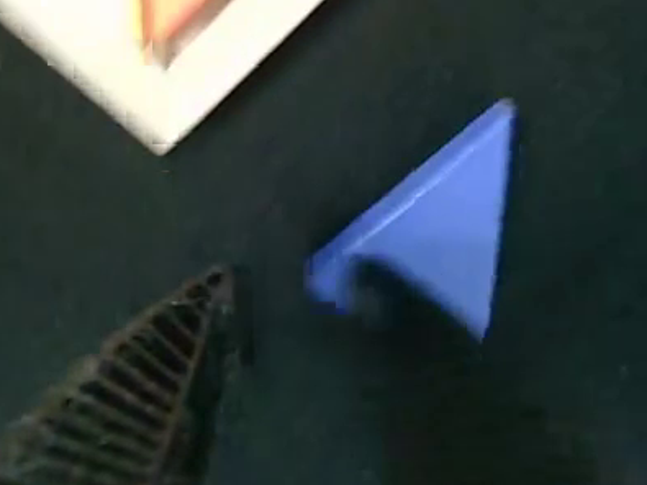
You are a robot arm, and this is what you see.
From this vantage point, how far off is the dark blue triangle at x=433, y=220?
(a) 6.5 cm
(b) 13.4 cm
b
From this vantage point, how far off is the surface at x=277, y=207?
(a) 7.1 cm
(b) 13.9 cm
b
From this vantage point, how far off is the surface at x=418, y=151?
(a) 6.8 cm
(b) 13.4 cm
b
From this vantage point, how far off is the surface at x=95, y=477?
(a) 8.6 cm
(b) 14.4 cm
(c) 24.1 cm
a
